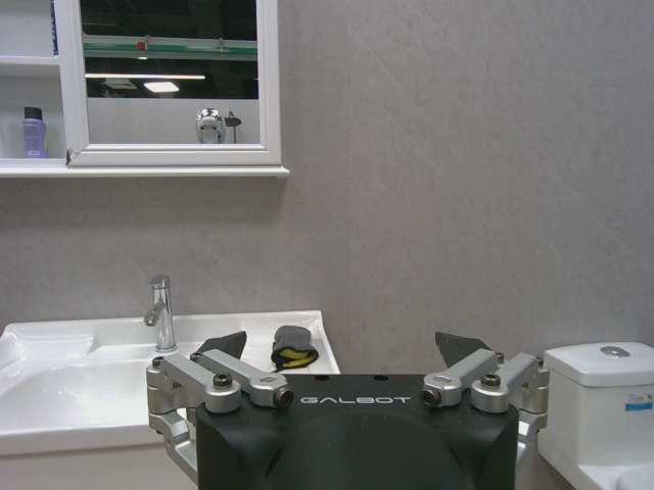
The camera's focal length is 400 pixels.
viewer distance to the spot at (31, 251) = 99.9 centimetres
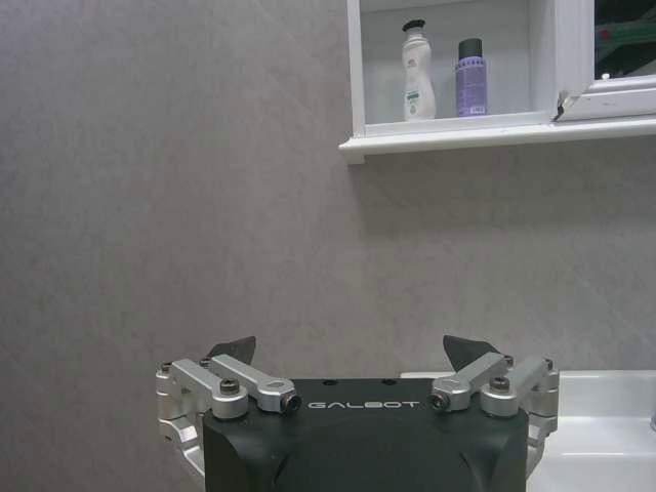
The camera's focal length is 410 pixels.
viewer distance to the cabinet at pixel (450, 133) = 55.5 centimetres
